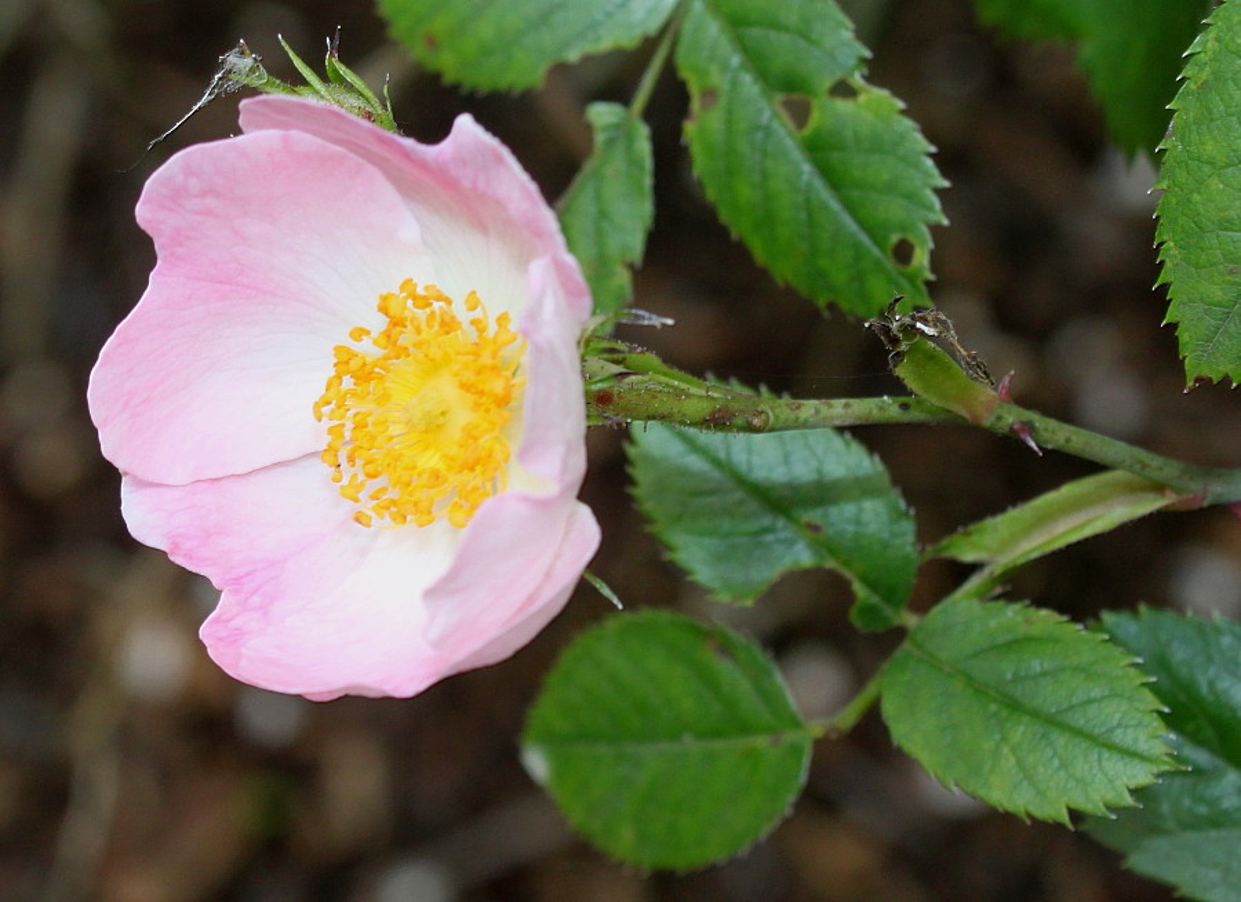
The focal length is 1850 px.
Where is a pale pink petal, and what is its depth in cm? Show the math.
Location: (246, 302)
Edges: (141, 476), (342, 151)
Apparent size = sqrt((342 - 141)**2 + (476 - 151)**2) = 382 px
Physical size ~ 2.8 cm
Depth = focal length * physical size / apparent size = 1850 * 2.8 / 382 = 13.6 cm
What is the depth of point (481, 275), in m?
0.138
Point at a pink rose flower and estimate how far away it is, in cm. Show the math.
Location: (353, 399)
Edges: (304, 101), (403, 693)
Apparent size = sqrt((403 - 304)**2 + (693 - 101)**2) = 600 px
Physical size ~ 4.4 cm
Depth = focal length * physical size / apparent size = 1850 * 4.4 / 600 = 13.6 cm
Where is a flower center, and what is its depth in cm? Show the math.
Location: (422, 411)
Edges: (392, 524), (450, 298)
Apparent size = sqrt((450 - 392)**2 + (524 - 298)**2) = 233 px
Physical size ~ 1.8 cm
Depth = focal length * physical size / apparent size = 1850 * 1.8 / 233 = 14.3 cm
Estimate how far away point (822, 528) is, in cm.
14.5
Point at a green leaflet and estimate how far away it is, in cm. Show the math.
Location: (666, 741)
Edges: (537, 699), (801, 785)
Apparent size = sqrt((801 - 537)**2 + (785 - 699)**2) = 278 px
Physical size ~ 2.4 cm
Depth = focal length * physical size / apparent size = 1850 * 2.4 / 278 = 16.0 cm
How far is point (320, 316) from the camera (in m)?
0.142
